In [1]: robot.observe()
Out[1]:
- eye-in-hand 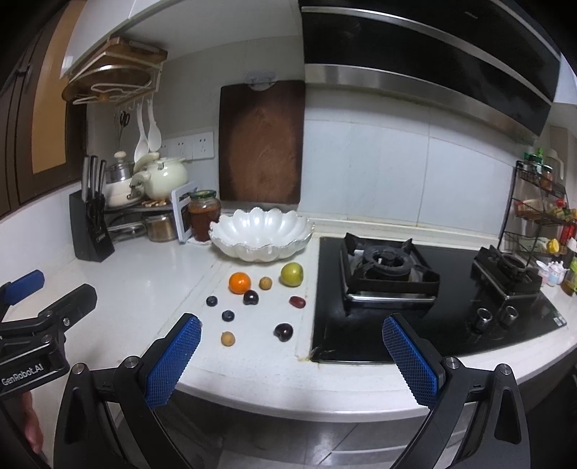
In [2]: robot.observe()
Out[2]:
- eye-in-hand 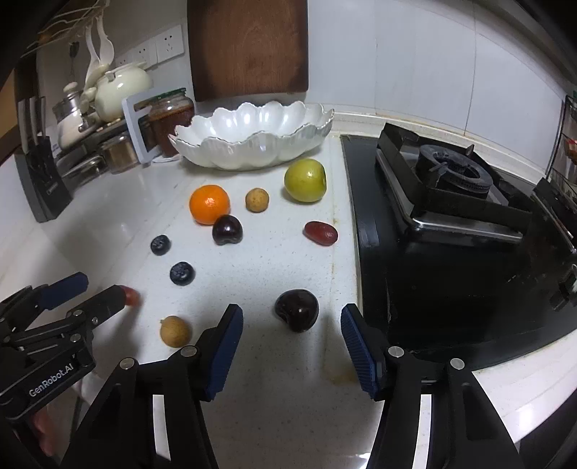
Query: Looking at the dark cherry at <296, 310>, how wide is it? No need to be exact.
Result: 1 inch
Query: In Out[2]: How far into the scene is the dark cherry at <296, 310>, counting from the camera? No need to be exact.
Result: 5 inches
